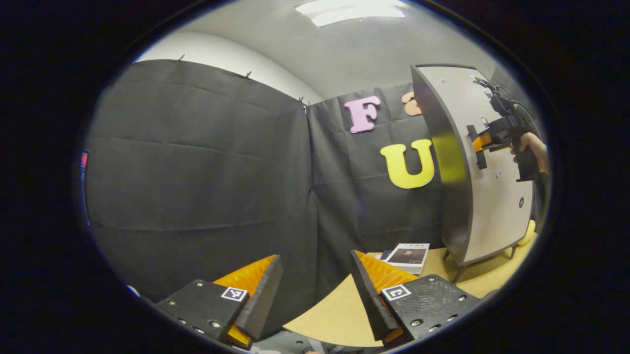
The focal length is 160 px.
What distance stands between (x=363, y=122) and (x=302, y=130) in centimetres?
49.0

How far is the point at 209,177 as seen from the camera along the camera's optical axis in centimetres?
57.4

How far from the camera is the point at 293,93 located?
176.2 centimetres

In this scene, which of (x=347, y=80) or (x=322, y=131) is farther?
(x=347, y=80)

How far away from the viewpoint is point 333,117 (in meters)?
1.21

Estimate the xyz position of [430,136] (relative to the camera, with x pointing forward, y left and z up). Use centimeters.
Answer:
(80.1, -78.3, 32.2)

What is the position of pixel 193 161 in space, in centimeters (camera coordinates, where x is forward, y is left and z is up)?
(51.6, 50.3, 8.5)

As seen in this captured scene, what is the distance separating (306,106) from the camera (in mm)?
1361

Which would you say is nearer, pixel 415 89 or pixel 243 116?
pixel 415 89

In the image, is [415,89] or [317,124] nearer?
[415,89]

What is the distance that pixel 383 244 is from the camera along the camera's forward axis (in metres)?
0.93

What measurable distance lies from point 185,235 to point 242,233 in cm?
27.8

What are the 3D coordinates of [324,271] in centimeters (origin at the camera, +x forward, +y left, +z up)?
(109.1, -9.0, -86.6)

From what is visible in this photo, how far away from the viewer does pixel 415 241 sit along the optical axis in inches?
32.23

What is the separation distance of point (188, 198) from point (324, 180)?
0.88 metres

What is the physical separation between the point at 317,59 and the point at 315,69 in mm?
217

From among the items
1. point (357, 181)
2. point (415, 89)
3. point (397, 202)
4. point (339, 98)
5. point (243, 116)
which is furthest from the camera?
point (339, 98)

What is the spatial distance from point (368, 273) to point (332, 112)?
1.34m

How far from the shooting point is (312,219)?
1.08 metres

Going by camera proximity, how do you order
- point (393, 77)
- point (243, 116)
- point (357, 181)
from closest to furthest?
1. point (243, 116)
2. point (357, 181)
3. point (393, 77)

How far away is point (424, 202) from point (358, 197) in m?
0.46

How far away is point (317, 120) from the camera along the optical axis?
126.1cm

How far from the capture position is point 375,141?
1.03 m
